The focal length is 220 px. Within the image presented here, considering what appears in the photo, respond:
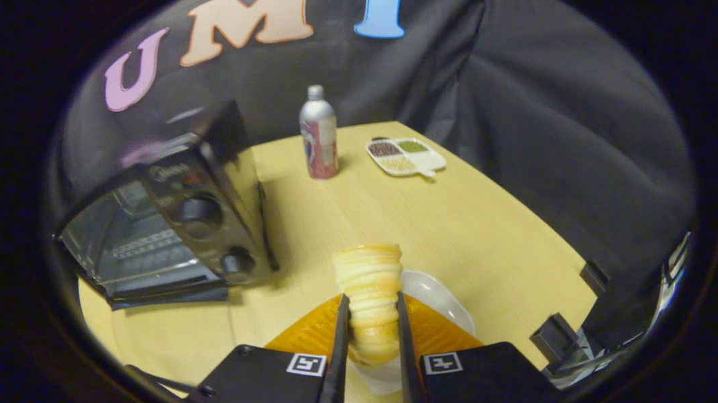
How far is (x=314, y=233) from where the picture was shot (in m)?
0.32

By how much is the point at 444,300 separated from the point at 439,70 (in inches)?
32.37

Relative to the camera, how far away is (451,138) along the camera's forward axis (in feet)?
2.71

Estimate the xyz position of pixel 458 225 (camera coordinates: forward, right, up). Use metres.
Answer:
(0.320, 0.155, -0.043)

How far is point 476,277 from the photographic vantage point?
0.24 m

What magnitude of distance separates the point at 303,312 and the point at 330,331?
0.15 metres

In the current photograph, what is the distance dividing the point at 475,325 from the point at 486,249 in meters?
0.13

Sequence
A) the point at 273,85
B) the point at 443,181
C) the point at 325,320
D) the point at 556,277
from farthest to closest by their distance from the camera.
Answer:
the point at 273,85, the point at 443,181, the point at 556,277, the point at 325,320

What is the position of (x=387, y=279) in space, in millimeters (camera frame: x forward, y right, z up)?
(134, 18, -58)

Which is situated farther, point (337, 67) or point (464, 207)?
point (337, 67)

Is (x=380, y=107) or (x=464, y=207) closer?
(x=464, y=207)

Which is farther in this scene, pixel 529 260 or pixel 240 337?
pixel 529 260

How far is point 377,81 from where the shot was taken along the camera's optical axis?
588mm

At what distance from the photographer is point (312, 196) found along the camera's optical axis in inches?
15.31

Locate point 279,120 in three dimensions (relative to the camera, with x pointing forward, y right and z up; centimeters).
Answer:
(56.6, -22.9, 26.6)

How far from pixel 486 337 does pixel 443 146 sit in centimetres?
82.9

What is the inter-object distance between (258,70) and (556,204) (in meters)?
0.98

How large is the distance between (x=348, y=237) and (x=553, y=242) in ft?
1.19

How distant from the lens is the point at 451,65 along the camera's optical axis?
24.65 inches

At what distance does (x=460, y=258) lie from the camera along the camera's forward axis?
0.27 meters

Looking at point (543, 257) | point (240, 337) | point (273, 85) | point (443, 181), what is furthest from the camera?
point (273, 85)

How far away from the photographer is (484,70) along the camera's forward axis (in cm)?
56.1

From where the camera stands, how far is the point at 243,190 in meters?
0.20
